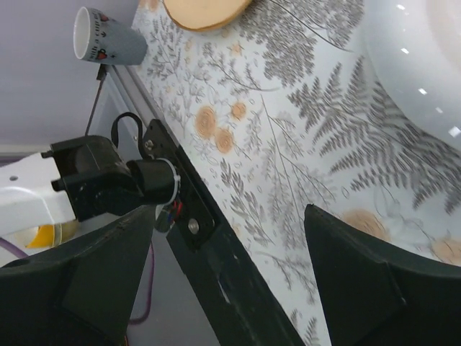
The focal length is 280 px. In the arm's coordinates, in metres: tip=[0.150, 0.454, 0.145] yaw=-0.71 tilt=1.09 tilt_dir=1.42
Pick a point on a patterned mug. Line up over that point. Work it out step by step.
Patterned mug: at (103, 41)
Going straight down, the gripper lands at: (335, 197)
Error right in the picture ≈ -0.292 m
Error up in the picture ≈ 0.197 m
Picture right, in the arm's axes = (cos(yaw), sin(yaw)) = (cos(-0.71), sin(-0.71)) = (0.758, -0.652)
Picture up, in the arm's axes = (-sin(yaw), cos(yaw)) = (0.652, 0.758)
Move = error right * picture right + error up * picture up = -0.292 * (0.758, -0.652) + 0.197 * (0.652, 0.758) = (-0.093, 0.340) m
Target = tip + move = (0.150, 0.454) + (-0.093, 0.340) = (0.057, 0.794) m
Length of the move = sqrt((-0.093)^2 + 0.340^2) = 0.352 m
Already lined up (within 0.02 m)? 0.352 >= 0.02, so no
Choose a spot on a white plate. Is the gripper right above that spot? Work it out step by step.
White plate: at (413, 35)
Going straight down, the gripper lands at: (335, 197)
Error right in the picture ≈ 0.064 m
Error up in the picture ≈ 0.101 m
Picture right, in the arm's axes = (cos(yaw), sin(yaw)) = (cos(-0.71), sin(-0.71)) = (0.758, -0.652)
Picture up, in the arm's axes = (-sin(yaw), cos(yaw)) = (0.652, 0.758)
Move = error right * picture right + error up * picture up = 0.064 * (0.758, -0.652) + 0.101 * (0.652, 0.758) = (0.114, 0.035) m
Target = tip + move = (0.150, 0.454) + (0.114, 0.035) = (0.264, 0.489) m
Length of the move = sqrt(0.114^2 + 0.035^2) = 0.119 m
Lined up (within 0.02 m)? 0.119 >= 0.02, so no
